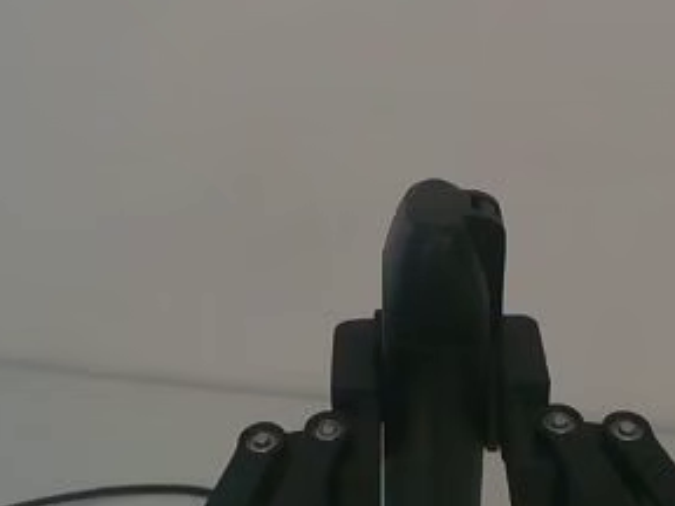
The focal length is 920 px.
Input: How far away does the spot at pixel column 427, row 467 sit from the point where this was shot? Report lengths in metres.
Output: Roughly 0.160 m
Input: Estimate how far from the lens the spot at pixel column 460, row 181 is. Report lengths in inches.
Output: Roughly 20.5 in
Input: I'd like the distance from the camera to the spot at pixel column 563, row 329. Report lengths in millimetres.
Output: Roughly 541 mm
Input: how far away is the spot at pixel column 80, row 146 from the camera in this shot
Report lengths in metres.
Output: Roughly 0.585 m
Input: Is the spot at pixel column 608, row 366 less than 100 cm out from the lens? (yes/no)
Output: Yes
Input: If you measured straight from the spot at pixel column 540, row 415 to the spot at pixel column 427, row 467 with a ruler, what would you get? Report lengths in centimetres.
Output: Roughly 2.2 cm
